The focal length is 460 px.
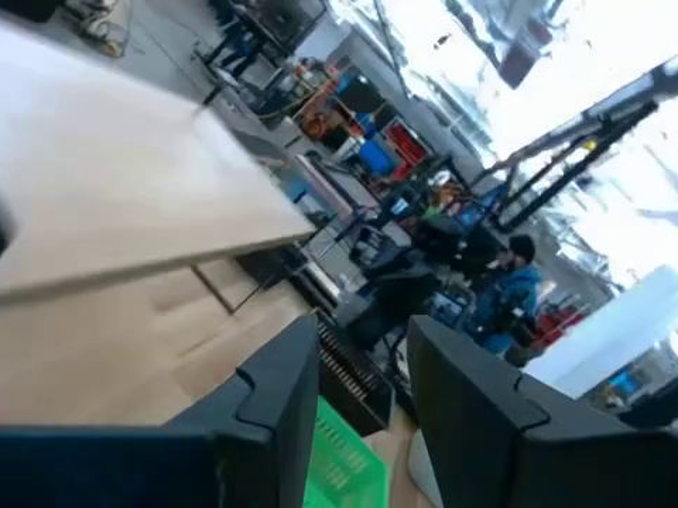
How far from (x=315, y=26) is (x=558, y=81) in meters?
1.78

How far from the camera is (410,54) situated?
354.0 cm

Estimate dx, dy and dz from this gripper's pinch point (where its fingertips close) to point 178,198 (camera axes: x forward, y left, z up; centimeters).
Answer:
(18.7, 11.3, 5.6)

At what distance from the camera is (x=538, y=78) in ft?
10.49

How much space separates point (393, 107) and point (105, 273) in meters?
3.35

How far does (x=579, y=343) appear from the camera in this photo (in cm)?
332.2

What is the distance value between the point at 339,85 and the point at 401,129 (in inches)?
22.23

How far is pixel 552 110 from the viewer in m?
3.35

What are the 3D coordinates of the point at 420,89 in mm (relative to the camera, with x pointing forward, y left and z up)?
(3607, -635, 1291)

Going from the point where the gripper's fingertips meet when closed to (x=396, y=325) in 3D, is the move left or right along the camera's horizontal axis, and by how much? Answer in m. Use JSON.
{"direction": "right", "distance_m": 0.085}

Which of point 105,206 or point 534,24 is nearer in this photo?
point 105,206

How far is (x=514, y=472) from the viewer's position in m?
0.06

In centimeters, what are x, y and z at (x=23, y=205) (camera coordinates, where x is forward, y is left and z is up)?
(18.2, 12.8, 2.0)

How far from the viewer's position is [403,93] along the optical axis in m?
3.53

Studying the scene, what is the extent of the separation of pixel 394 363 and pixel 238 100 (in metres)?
2.85

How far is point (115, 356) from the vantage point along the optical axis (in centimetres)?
36.4

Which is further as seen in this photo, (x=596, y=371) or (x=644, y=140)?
(x=596, y=371)

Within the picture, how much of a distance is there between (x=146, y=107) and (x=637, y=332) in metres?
3.61

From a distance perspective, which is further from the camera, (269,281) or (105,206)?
(269,281)

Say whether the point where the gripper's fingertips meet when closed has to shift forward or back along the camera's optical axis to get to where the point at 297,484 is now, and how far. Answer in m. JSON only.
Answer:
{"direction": "back", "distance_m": 0.032}

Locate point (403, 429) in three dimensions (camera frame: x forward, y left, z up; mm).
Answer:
(685, -96, -264)

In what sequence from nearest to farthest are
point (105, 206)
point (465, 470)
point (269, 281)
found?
1. point (465, 470)
2. point (105, 206)
3. point (269, 281)

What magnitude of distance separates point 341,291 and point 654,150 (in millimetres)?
2917

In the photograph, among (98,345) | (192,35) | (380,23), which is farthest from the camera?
(380,23)

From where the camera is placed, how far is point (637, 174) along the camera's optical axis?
3.05 m

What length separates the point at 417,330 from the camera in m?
0.10

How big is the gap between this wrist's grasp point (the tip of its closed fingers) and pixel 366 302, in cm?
72.5
